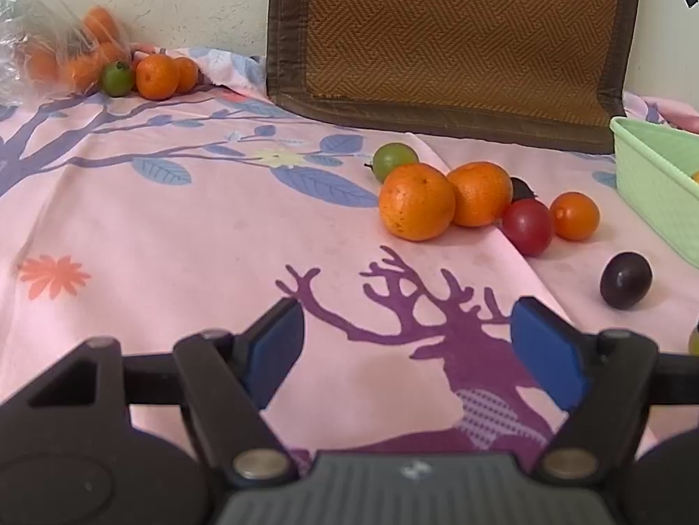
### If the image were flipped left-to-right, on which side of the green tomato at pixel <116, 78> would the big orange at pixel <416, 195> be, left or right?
Left

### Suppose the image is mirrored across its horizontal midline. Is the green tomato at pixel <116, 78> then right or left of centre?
Left

